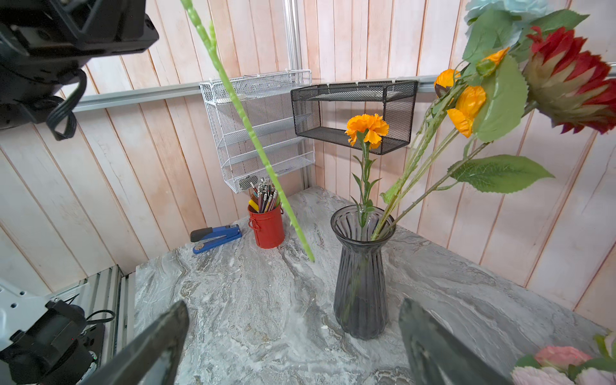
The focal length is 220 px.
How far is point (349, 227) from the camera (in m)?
0.35
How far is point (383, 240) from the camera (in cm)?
31.0
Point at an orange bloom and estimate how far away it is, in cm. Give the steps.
Position in the image: (364, 122)
Endpoints: (347, 127), (387, 133)
Size in pixels = √((387 - 347)² + (133 - 127)²) = 40 px
Physical size ≈ 7.3 cm
Distance = focal length × physical size / size in pixels = 220 × 7.3 / 40 = 40.1 cm
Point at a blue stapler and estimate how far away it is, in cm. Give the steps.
Position in the image: (223, 234)
Endpoints: (195, 242), (240, 230)
Size in pixels = √((240 - 195)² + (242 - 230)²) = 47 px
Physical size ≈ 14.3 cm
Distance = focal length × physical size / size in pixels = 220 × 14.3 / 47 = 66.9 cm
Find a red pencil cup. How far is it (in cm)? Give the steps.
Position in the image: (266, 223)
Endpoints: (265, 212), (268, 248)
Size in pixels = √((268 - 265)² + (248 - 212)²) = 36 px
Physical size ≈ 10.9 cm
Distance = focal length × physical size / size in pixels = 220 × 10.9 / 36 = 66.6 cm
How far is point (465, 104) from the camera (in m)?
0.25
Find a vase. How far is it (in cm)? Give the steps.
Position in the image: (360, 297)
Endpoints: (363, 226), (363, 339)
Size in pixels = 339 - 226 = 113 px
Physical size ≈ 19.5 cm
Distance = focal length × physical size / size in pixels = 220 × 19.5 / 113 = 38.0 cm
